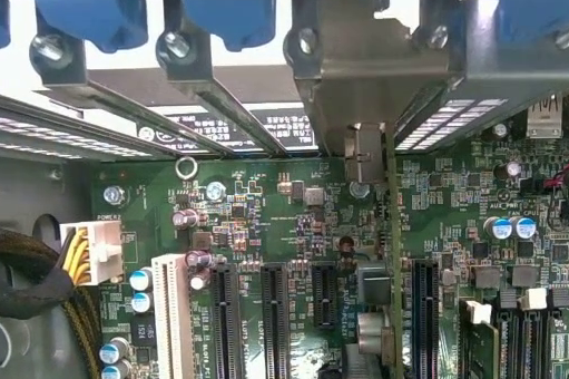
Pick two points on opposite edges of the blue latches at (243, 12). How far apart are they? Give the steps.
Real size: about 1.2 cm
Edges: (185, 12), (275, 12)
Apparent size = 275 - 185 = 90 px
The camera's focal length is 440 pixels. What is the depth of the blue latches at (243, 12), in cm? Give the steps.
Distance = focal length * real size / apparent size = 440 * 1.2 / 90 = 5.9 cm
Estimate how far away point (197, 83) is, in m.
0.073
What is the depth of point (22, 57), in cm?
7.0
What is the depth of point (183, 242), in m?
0.180
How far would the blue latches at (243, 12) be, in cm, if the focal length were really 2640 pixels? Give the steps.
Distance = focal length * real size / apparent size = 2640 * 1.2 / 90 = 35.2 cm
